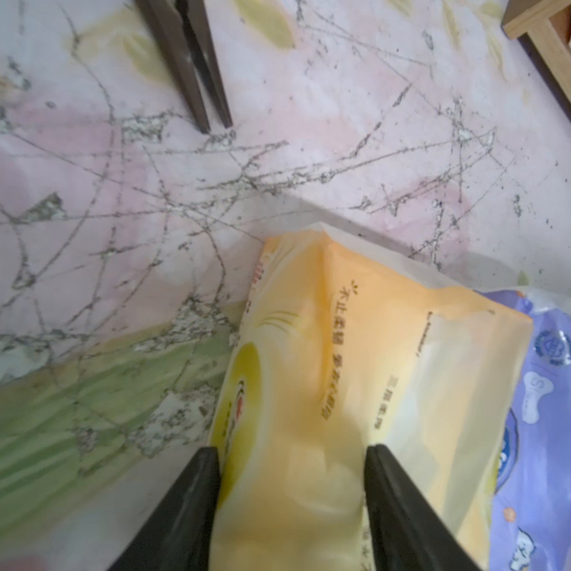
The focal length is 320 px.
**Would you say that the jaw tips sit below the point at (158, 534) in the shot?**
no

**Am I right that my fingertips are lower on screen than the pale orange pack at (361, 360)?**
yes

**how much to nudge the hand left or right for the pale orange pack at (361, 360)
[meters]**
right 0.019

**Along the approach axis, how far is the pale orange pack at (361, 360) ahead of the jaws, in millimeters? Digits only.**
7

